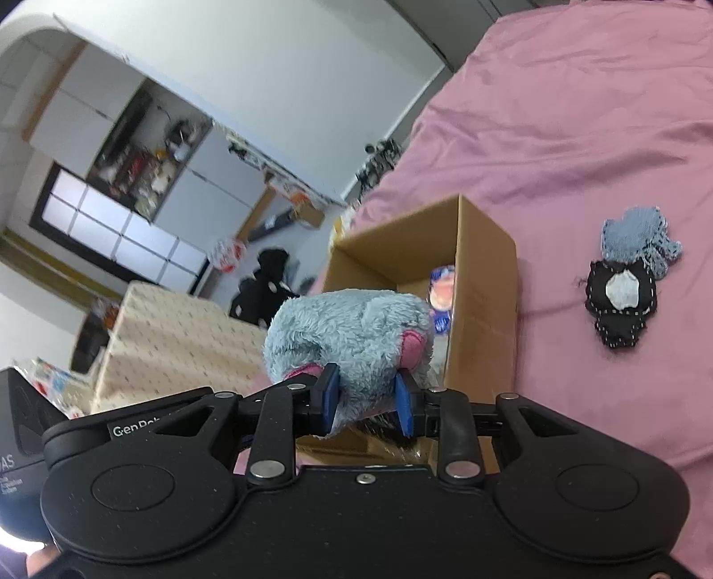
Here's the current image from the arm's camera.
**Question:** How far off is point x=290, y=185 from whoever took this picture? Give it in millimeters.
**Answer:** around 1734 mm

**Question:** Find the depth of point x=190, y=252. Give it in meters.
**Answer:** around 2.616 m

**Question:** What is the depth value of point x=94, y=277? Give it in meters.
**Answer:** around 2.187 m

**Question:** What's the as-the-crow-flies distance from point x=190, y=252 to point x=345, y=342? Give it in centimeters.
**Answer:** around 294.3 cm

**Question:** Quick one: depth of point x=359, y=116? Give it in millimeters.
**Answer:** around 1330 mm

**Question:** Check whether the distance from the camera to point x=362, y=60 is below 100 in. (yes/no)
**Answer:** yes

